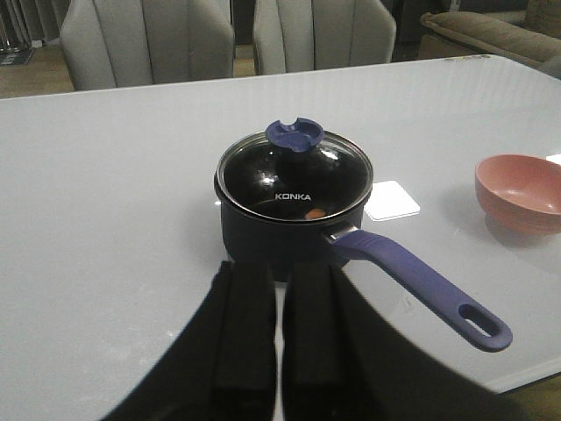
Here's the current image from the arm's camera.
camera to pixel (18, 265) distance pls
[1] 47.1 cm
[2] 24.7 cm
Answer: 1
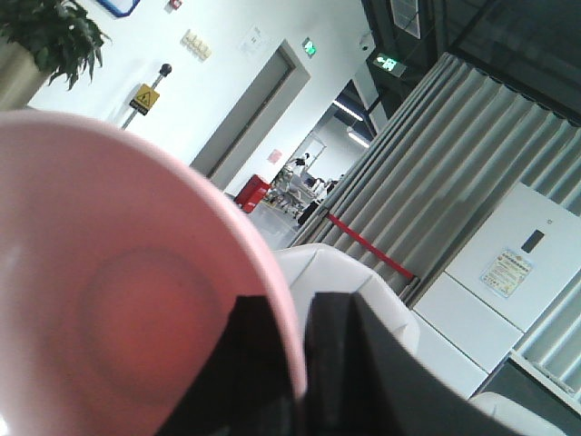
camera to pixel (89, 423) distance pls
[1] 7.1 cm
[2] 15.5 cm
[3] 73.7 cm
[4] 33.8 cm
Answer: 2
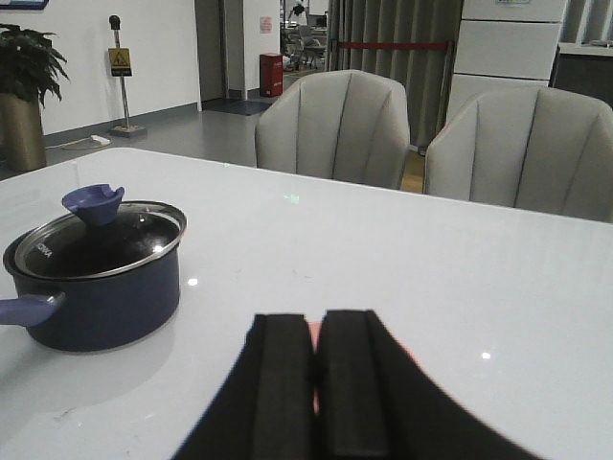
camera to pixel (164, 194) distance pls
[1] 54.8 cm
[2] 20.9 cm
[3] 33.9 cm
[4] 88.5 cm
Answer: 4
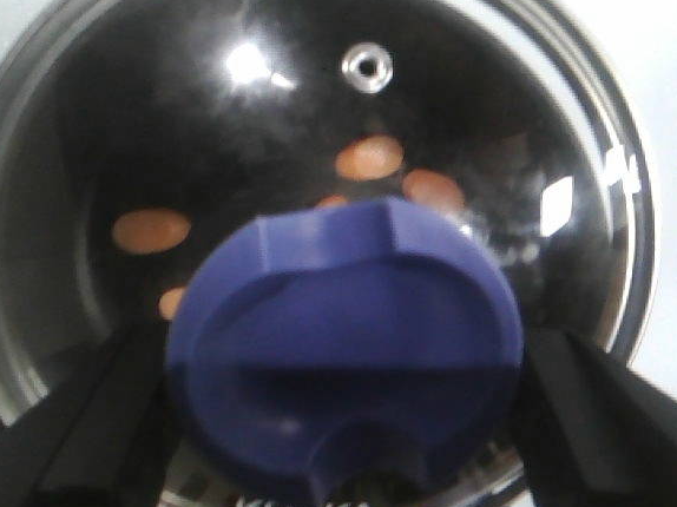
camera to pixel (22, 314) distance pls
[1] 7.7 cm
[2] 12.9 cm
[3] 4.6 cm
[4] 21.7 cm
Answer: 2
